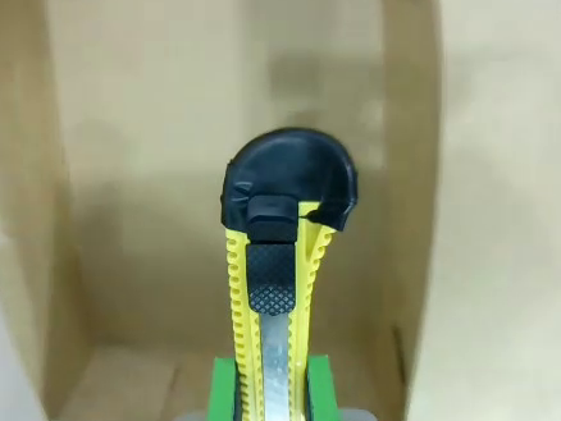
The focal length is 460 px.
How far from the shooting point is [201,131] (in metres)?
0.241

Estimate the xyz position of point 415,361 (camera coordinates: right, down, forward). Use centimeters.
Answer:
(5.8, 6.3, 18.5)

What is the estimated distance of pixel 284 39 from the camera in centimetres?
22.5

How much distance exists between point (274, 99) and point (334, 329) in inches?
5.57

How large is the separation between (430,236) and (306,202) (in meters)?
0.073

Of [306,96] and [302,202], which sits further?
[306,96]

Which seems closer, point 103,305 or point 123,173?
point 123,173

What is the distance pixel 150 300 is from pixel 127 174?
80 mm

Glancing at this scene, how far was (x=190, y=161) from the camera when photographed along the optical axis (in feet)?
0.807

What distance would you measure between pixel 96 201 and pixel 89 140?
0.036 metres

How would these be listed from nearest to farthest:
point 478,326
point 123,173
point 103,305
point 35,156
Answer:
point 478,326 < point 35,156 < point 123,173 < point 103,305

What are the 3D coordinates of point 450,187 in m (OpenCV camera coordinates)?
(0.061, -0.009, 0.158)

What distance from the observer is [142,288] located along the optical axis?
0.273 metres

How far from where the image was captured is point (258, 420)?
0.451ft

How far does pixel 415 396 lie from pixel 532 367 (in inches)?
2.32

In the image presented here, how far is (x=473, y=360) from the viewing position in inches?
7.26

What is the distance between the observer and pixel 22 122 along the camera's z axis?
20.1cm

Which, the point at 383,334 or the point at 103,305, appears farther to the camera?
the point at 103,305

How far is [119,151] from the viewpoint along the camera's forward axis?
0.244 metres

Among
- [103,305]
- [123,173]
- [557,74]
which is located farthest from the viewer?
[103,305]

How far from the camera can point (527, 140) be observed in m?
0.152

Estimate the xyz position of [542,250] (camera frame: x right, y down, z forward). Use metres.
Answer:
(0.106, 0.014, 0.167)

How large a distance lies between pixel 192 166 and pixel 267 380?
0.473ft
